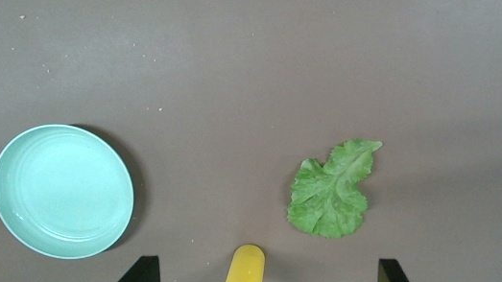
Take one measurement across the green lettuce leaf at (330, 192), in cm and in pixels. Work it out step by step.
True size ≈ 13.8 cm
Edges: (320, 234), (342, 144)
Size in pixels = √((342 − 320)² + (234 − 144)²) = 93 px
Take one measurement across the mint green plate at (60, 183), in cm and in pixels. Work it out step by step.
True size ≈ 19.6 cm
Edges: (62, 125), (62, 258)
Size in pixels = 258 − 125 = 133 px
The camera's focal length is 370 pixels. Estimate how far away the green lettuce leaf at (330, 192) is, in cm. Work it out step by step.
Depth = focal length × true size / size in pixels = 370 × 13.8 / 93 = 54.9 cm
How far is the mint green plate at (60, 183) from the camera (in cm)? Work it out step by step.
Depth = focal length × true size / size in pixels = 370 × 19.6 / 133 = 54.5 cm
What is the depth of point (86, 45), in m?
0.51
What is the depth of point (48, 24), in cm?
50.9
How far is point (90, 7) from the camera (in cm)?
50.5
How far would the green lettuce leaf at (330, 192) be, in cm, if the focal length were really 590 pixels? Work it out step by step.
Depth = focal length × true size / size in pixels = 590 × 13.8 / 93 = 87.5 cm
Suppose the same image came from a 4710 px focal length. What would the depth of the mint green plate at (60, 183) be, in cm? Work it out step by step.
Depth = focal length × true size / size in pixels = 4710 × 19.6 / 133 = 694.1 cm
